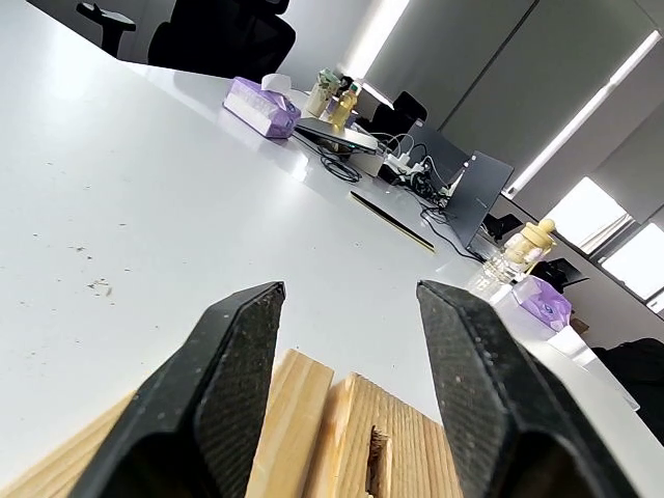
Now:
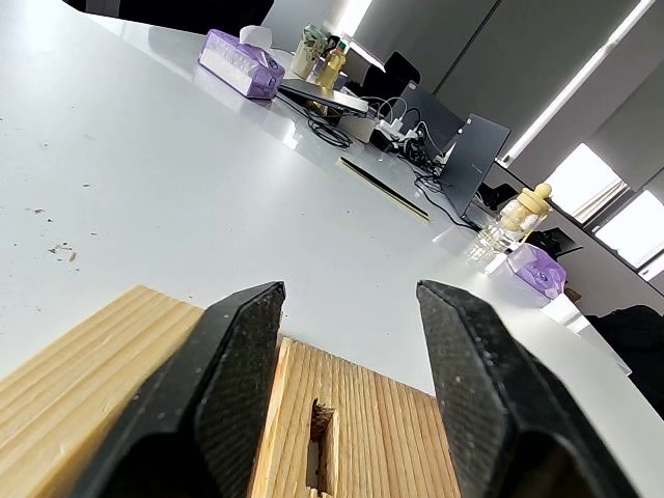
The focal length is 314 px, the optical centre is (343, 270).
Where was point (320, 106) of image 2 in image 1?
[332, 143]
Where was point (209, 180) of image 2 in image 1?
[229, 216]
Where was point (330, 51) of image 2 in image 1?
[343, 92]
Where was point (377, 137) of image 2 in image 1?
[385, 171]
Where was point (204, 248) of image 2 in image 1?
[224, 282]
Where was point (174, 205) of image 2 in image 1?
[198, 242]
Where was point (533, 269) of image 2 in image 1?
[538, 301]
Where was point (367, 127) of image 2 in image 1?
[376, 162]
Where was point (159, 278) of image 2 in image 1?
[184, 311]
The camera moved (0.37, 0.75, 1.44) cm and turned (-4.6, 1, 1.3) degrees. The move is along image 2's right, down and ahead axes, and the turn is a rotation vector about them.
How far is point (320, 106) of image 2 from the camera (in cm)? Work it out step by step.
Same point in image 1: (332, 143)
Lens distortion: small
Corrected for the turn = (332, 143) rotated by (4.6, -1, -1.3) degrees = (323, 113)
Shift in y = 113 - 106 = 7 px, too small to triangulate
Depth by eye ≈ 78.9 cm
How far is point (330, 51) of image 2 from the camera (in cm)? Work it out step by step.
Same point in image 1: (343, 92)
Lens distortion: small
Corrected for the turn = (343, 92) rotated by (4.6, -1, -1.3) degrees = (333, 57)
Shift in y = 57 - 51 = 6 px, too small to triangulate
Depth by eye ≈ 106.3 cm
